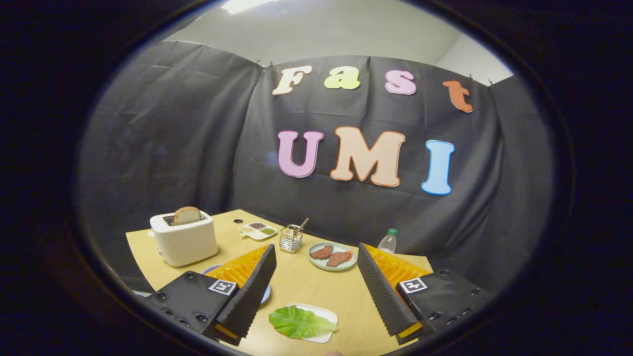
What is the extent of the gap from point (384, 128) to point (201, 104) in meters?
1.109

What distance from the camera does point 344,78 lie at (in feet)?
2.467

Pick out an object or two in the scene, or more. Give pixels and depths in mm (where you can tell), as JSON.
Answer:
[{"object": "bench", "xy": [302, 284], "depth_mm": 442}, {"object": "bottle", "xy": [388, 241], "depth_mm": 472}, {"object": "divided dish", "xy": [258, 231], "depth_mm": 729}, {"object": "wire holder", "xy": [291, 238]}, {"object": "small white tray", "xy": [325, 314]}]

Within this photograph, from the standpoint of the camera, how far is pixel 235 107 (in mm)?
931

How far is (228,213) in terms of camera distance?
0.886m

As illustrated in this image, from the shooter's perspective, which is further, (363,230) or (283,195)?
(283,195)

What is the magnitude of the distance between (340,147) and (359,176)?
0.198 m

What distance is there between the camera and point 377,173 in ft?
2.502

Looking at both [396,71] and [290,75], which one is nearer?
[396,71]

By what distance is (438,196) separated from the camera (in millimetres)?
654

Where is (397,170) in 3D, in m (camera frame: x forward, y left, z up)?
(0.726, -0.374, 0.078)

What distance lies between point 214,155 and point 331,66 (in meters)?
1.010

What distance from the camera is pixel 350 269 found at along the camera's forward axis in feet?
1.793

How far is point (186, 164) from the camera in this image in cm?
70.8

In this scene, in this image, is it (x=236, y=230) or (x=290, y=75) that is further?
(x=290, y=75)

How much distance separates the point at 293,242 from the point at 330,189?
1.240ft

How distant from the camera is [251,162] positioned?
1011mm

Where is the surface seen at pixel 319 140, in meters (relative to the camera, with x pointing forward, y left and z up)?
(0.848, 0.010, 0.274)
